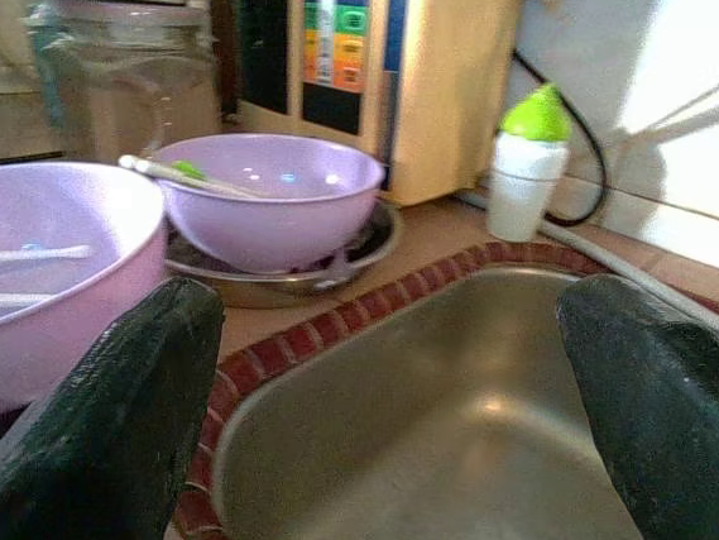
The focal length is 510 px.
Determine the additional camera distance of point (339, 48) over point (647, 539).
30.6 centimetres
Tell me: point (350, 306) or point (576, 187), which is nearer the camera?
point (350, 306)
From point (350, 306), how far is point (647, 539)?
23.6 centimetres
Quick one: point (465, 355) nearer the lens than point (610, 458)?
no
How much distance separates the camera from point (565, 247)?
39.9 centimetres
